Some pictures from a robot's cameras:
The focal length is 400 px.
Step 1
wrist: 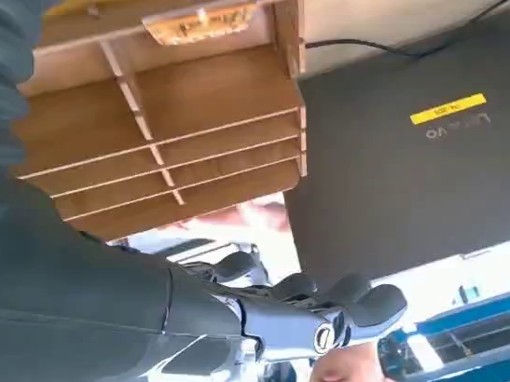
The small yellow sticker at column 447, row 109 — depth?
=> Along the camera's viewing axis, the small yellow sticker at column 447, row 109 is 15.6 inches out.
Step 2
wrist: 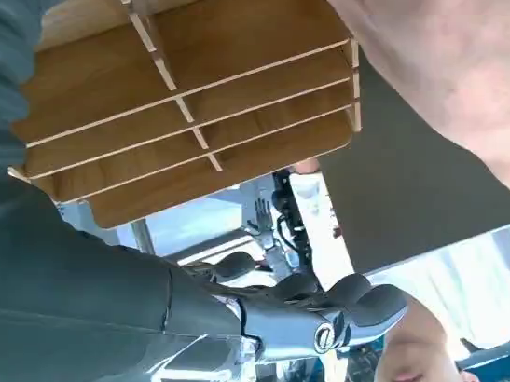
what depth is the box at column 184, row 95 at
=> The box at column 184, row 95 appears at a camera distance of 9.7 inches.
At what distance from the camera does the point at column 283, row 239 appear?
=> The z-distance from the camera to the point at column 283, row 239 is 87.2 inches.
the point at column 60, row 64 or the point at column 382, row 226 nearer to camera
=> Of the point at column 60, row 64 and the point at column 382, row 226, the lower depth value goes to the point at column 60, row 64.
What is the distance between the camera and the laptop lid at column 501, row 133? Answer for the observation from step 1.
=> The estimated depth of the laptop lid at column 501, row 133 from the camera is 14.3 inches.
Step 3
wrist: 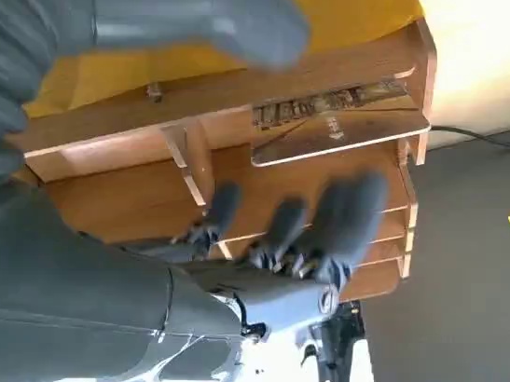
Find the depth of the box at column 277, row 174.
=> In this image, the depth of the box at column 277, row 174 is roughly 9.1 inches.
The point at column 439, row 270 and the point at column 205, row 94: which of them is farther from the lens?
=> Between the point at column 439, row 270 and the point at column 205, row 94, the object deeper in the scene is the point at column 439, row 270.
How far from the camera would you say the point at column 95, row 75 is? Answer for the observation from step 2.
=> The point at column 95, row 75 appears at a camera distance of 9.7 inches.
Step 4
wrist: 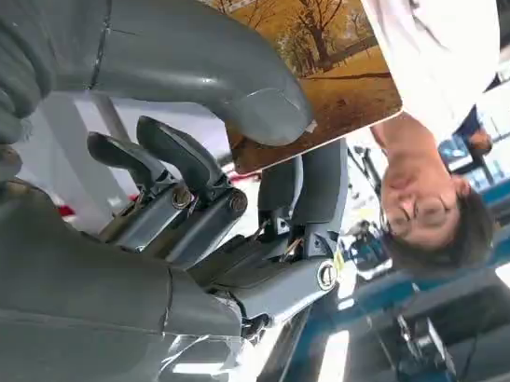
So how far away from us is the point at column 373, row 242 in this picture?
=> The distance between the camera and the point at column 373, row 242 comes out to 86.3 inches.
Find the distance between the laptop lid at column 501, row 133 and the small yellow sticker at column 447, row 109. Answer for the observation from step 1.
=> The distance from the laptop lid at column 501, row 133 to the small yellow sticker at column 447, row 109 is 2.3 inches.
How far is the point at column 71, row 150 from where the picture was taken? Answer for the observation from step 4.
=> From where the picture was taken, the point at column 71, row 150 is about 57.2 inches away.
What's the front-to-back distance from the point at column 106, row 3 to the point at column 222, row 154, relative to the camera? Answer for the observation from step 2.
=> The depth gap between the point at column 106, row 3 and the farther point at column 222, row 154 is 3.2 inches.
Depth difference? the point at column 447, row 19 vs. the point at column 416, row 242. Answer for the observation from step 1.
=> Relative to the point at column 416, row 242, the point at column 447, row 19 is further back by 3.4 inches.
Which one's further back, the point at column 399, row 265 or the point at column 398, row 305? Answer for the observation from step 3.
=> Of the two, the point at column 399, row 265 and the point at column 398, row 305, the farther is the point at column 398, row 305.
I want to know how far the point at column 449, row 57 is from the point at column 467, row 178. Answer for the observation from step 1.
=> Measured point to point, the point at column 449, row 57 and the point at column 467, row 178 are 6.3 inches apart.
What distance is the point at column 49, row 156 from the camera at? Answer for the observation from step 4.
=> The z-distance from the camera to the point at column 49, row 156 is 55.0 inches.
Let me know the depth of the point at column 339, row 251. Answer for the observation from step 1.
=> The estimated depth of the point at column 339, row 251 from the camera is 14.2 inches.
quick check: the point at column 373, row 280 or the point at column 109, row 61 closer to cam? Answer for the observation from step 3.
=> When the point at column 373, row 280 and the point at column 109, row 61 are compared by distance to the camera, the closer is the point at column 109, row 61.
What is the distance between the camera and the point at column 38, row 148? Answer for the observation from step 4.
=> The point at column 38, row 148 sits 55.0 inches from the camera.
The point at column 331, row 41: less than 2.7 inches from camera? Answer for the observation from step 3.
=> no
